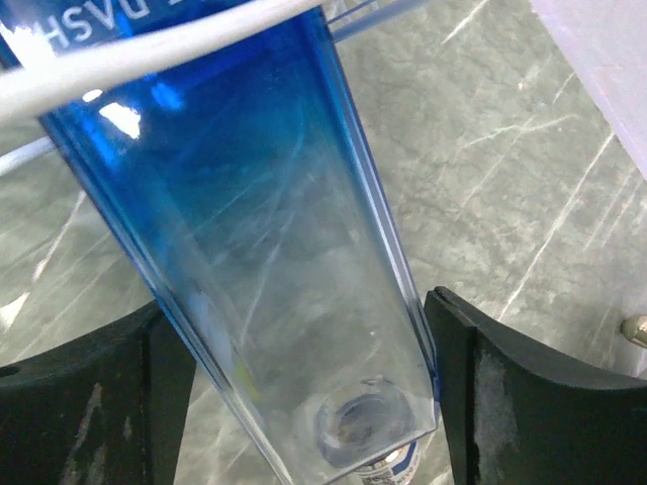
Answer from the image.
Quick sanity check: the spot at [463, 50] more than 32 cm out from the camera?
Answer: no
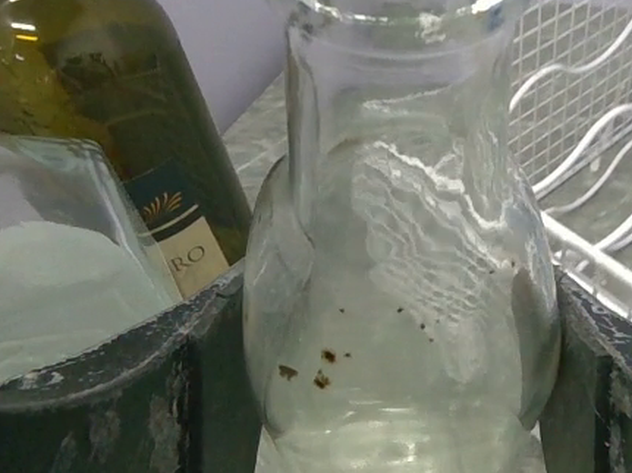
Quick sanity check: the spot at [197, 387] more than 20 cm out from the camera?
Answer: no
